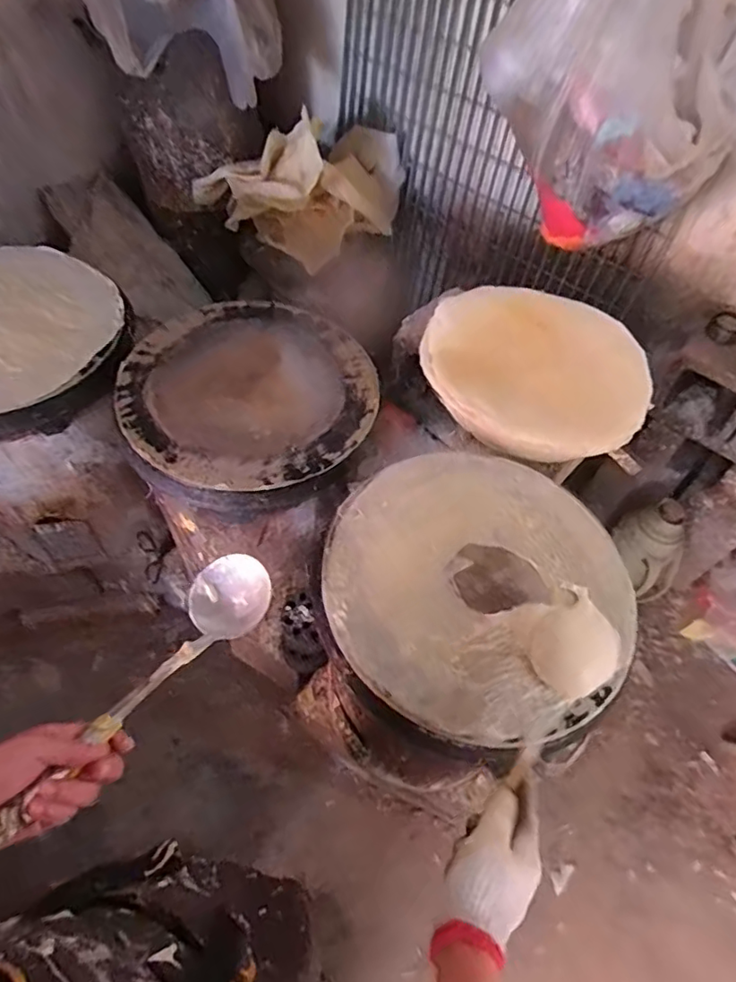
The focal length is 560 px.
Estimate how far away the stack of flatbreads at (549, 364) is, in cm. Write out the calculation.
Edges: (424, 374), (651, 376)
Actual size ≈ 38.3 cm
Apparent size = √((651 - 424)² + (376 - 374)²) = 227 px
Depth = focal length × actual size / apparent size = 560 × 38.3 / 227 = 94.5 cm
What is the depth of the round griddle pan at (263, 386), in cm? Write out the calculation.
Edges: (114, 396), (380, 396)
Actual size ≈ 41.6 cm
Apparent size = 380 - 114 = 266 px
Depth = focal length × actual size / apparent size = 560 × 41.6 / 266 = 87.6 cm
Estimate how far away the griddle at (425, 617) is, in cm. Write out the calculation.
Edges: (323, 600), (636, 600)
Actual size ≈ 39.6 cm
Apparent size = 636 - 323 = 313 px
Depth = focal length × actual size / apparent size = 560 × 39.6 / 313 = 70.8 cm
